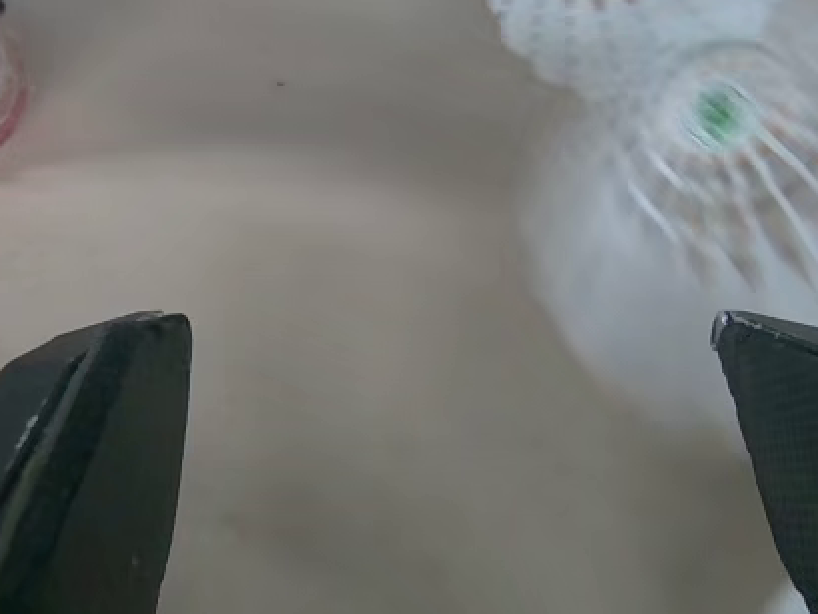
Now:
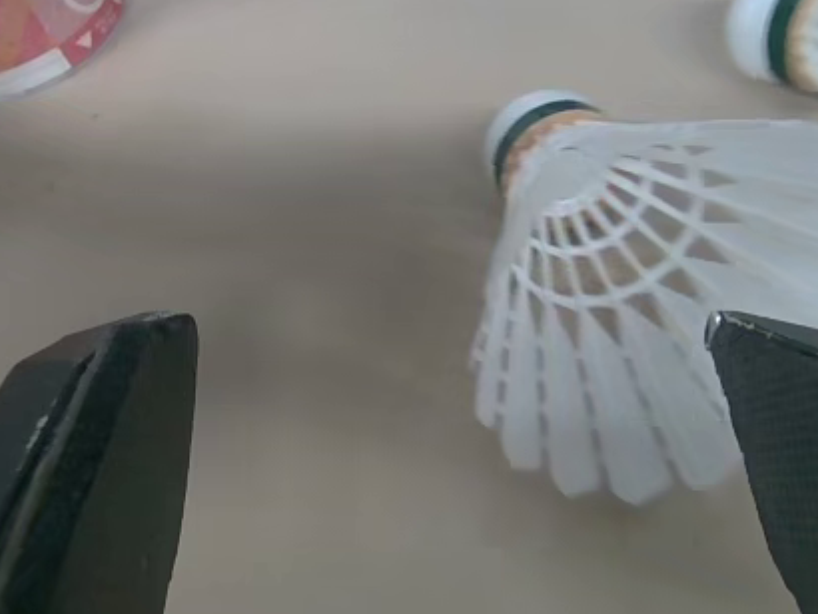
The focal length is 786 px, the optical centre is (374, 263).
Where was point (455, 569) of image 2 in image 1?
[465, 152]
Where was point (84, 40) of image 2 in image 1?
out of view
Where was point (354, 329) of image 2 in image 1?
[417, 24]
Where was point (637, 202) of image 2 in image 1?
out of view
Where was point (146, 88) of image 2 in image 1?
out of view
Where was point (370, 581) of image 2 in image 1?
[407, 159]
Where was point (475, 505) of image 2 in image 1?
[485, 119]
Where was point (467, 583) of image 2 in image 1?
[471, 158]
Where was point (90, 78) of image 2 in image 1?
out of view
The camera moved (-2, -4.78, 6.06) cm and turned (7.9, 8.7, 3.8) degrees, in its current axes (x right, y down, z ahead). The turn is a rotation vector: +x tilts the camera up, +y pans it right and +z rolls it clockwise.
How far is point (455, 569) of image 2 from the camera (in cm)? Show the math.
In image 1: (465, 152)
Lens distortion: small
Corrected for the turn = (465, 152) rotated by (-7.9, -8.7, -3.8) degrees = (341, 260)
Disparity in y = 260 − 569 = -309 px
Pixels from centre = 260 − 263 = -3 px
Depth = (focal length × move down − pixels from centre × move ahead) / disparity = (786 × (-4.78) − (-3) × 6.06) / (-309) = (-3757.08 − (-18.18)) / (-309) = -3738.9 / (-309) = 12.1 cm
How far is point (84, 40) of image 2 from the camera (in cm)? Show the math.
In image 1: out of view, so can't triangulate
Depth ≈ 25.9 cm
